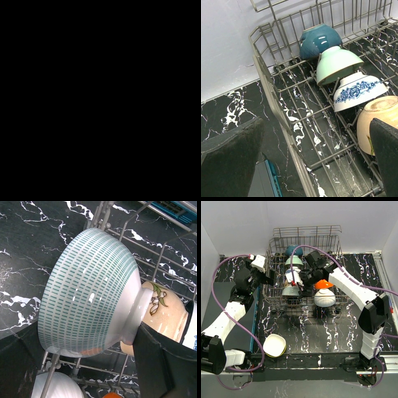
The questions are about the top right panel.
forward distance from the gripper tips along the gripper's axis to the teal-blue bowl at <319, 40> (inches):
12.3
